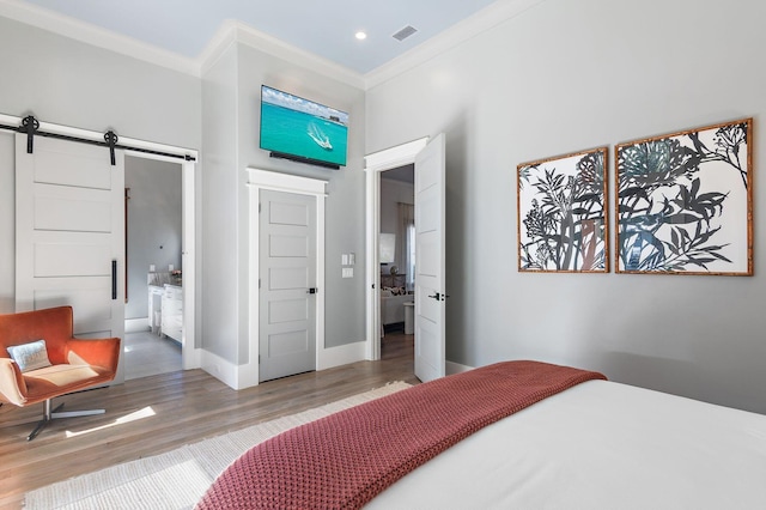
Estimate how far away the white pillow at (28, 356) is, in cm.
284.0
